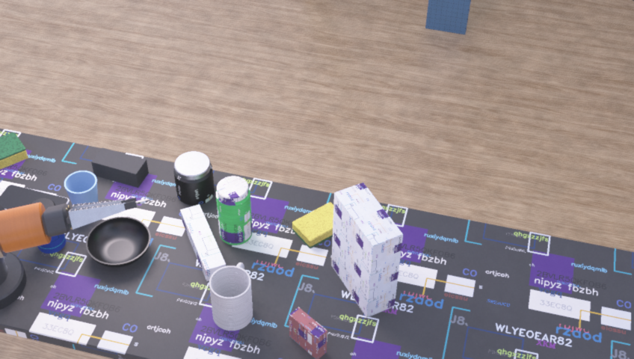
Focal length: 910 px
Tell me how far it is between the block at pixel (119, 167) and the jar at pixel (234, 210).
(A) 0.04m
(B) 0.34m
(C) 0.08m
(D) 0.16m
(B)
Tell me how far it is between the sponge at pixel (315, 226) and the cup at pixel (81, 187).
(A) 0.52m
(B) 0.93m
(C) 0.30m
(A)
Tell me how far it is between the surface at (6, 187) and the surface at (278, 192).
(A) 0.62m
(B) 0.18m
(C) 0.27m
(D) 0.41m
(A)
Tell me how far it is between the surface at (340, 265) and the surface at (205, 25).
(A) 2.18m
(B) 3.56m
(A)
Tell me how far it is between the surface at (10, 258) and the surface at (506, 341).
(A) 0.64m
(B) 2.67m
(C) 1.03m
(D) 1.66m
(C)
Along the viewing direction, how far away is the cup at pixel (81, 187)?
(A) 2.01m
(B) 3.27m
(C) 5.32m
(A)
